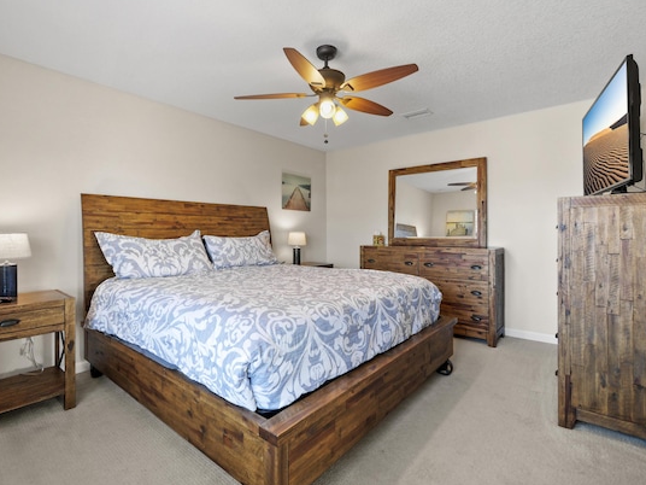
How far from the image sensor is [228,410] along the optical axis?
1.54 metres

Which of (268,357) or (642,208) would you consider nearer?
(268,357)

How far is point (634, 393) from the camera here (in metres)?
1.98

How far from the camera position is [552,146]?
379cm

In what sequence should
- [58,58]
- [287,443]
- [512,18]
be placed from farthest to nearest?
[58,58] → [512,18] → [287,443]

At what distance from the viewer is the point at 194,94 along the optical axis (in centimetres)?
331

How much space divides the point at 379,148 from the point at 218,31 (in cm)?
326

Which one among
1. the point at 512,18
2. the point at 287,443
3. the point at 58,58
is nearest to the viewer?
the point at 287,443

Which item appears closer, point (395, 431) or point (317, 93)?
point (395, 431)

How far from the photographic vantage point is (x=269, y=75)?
2.92 m

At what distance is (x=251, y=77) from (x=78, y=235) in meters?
2.05

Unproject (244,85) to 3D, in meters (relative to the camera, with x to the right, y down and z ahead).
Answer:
(-0.72, -1.43, 3.10)

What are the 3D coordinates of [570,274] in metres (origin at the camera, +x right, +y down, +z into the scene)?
(1.48, 0.19, 2.13)

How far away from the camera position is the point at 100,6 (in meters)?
2.00

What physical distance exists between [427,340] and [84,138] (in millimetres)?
3331

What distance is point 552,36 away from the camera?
2.42 metres

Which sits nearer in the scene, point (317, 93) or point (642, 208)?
point (642, 208)

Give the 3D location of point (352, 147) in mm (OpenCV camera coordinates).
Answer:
(455, -1492, 5437)

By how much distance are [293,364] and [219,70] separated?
2454 mm

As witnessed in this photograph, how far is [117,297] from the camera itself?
244cm

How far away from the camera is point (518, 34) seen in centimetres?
238

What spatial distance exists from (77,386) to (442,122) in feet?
14.9

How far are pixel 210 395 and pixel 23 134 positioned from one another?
262 centimetres
